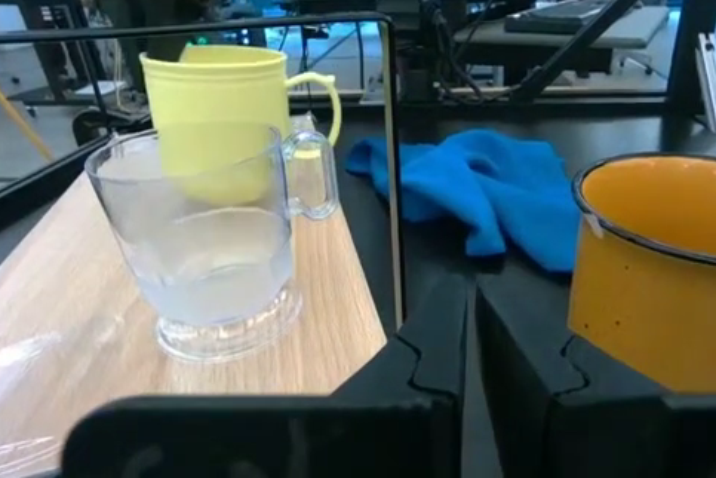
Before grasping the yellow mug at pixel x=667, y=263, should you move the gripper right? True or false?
true
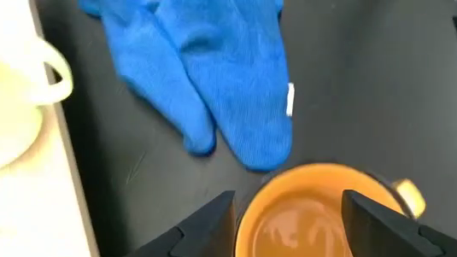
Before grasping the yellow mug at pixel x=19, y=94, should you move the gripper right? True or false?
false
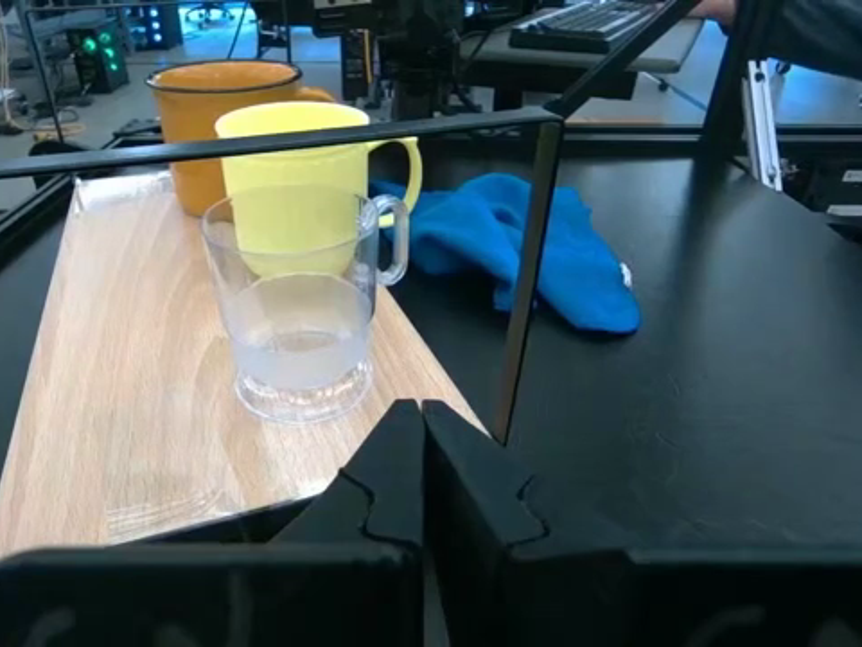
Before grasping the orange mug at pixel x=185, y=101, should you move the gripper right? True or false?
false
